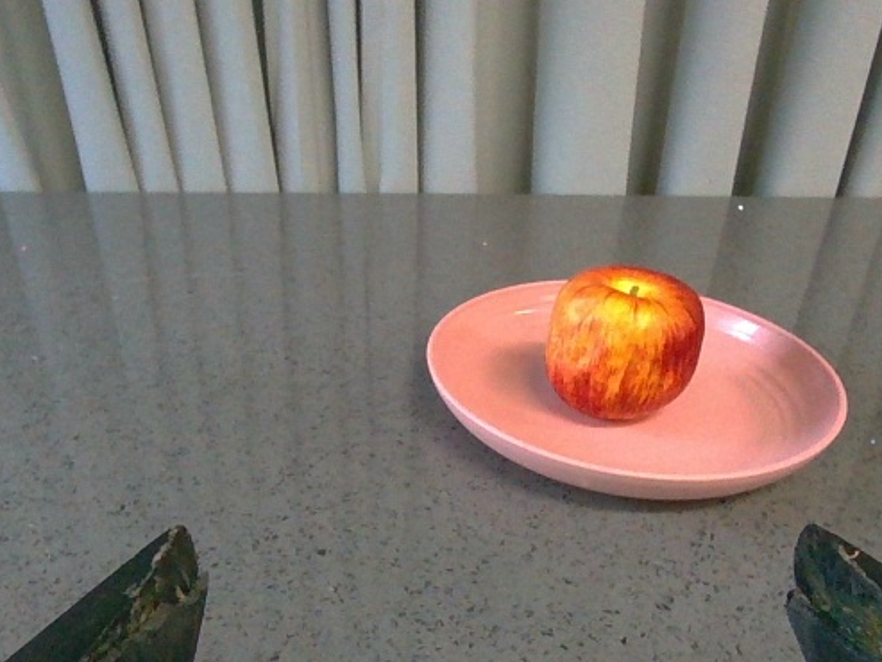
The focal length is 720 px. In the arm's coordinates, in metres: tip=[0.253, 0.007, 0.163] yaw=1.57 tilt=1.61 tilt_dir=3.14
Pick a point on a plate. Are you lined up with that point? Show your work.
Plate: at (759, 430)
Going straight down, the gripper lands: below the image
Error right in the image ~ 0.154 m
Error up in the image ~ 0.204 m
Image right, in the arm's axes = (cos(yaw), sin(yaw)) = (cos(1.57), sin(1.57)) = (0.001, 1.000)
Image up, in the arm's axes = (-sin(yaw), cos(yaw)) = (-1.000, 0.001)
Move = error right * image right + error up * image up = 0.154 * (0.001, 1.000) + 0.204 * (-1.000, 0.001) = (-0.204, 0.154) m
Target = tip + move = (0.253, 0.007) + (-0.204, 0.154) = (0.049, 0.161) m
Length of the move = sqrt((-0.204)**2 + 0.154**2) = 0.256 m
Lined up (within 0.02 m)? 0.256 >= 0.02, so no
